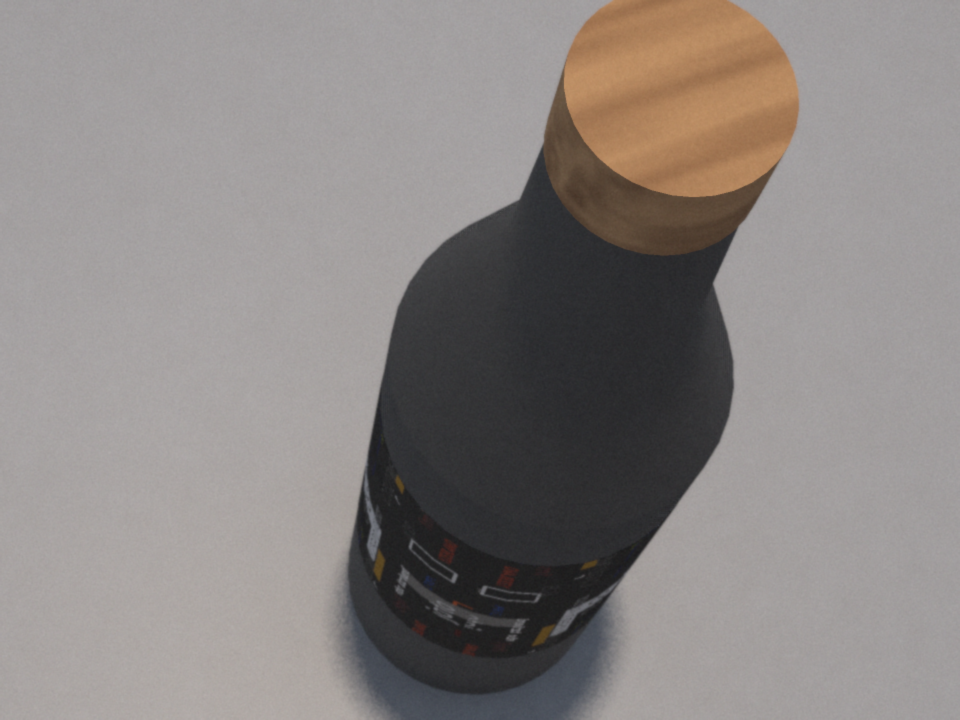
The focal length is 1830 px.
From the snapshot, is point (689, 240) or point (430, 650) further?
point (430, 650)

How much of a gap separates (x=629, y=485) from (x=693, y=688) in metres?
0.154

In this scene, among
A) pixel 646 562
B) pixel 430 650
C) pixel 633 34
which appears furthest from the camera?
pixel 646 562

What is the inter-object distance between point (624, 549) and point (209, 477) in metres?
0.147

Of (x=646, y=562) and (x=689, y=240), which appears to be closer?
(x=689, y=240)

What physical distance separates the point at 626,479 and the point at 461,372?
32 millimetres

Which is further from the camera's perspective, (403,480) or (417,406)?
(403,480)

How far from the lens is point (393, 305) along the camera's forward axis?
0.466 m

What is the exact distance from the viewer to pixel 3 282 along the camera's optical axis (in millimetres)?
455

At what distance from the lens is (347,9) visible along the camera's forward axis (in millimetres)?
496

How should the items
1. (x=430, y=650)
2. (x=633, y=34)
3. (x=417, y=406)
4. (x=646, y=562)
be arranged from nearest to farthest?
1. (x=633, y=34)
2. (x=417, y=406)
3. (x=430, y=650)
4. (x=646, y=562)

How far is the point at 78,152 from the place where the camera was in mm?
471

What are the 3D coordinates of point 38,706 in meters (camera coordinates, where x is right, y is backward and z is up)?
(-0.101, -0.418, -0.079)

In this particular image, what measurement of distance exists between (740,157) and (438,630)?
18.1 centimetres

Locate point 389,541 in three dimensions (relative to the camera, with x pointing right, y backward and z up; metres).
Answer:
(-0.018, -0.361, -0.036)

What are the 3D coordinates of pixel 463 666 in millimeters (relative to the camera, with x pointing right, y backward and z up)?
(-4, -405, -68)

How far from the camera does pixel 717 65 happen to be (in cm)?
23.1

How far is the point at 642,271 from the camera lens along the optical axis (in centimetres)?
24.5

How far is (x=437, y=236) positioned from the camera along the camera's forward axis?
474 millimetres

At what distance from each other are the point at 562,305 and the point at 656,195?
0.040m

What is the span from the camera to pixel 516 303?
0.272 metres

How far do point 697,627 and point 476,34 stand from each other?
0.171 metres

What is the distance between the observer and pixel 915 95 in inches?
19.97
